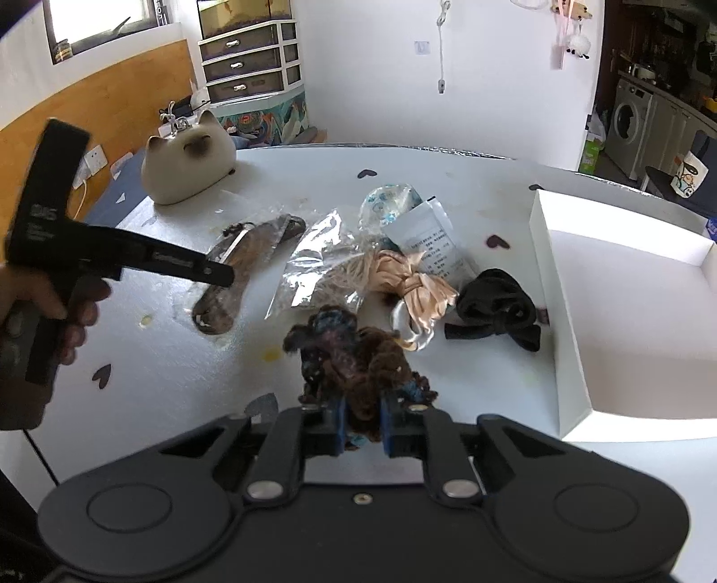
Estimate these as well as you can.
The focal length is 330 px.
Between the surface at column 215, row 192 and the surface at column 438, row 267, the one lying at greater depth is the surface at column 215, row 192.
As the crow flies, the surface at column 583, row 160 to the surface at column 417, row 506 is 110.3 inches.
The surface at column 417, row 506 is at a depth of 2.1 inches.
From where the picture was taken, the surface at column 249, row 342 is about 11.1 inches away.
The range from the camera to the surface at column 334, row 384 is 5.1 inches.
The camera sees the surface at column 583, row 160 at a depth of 77.3 inches.
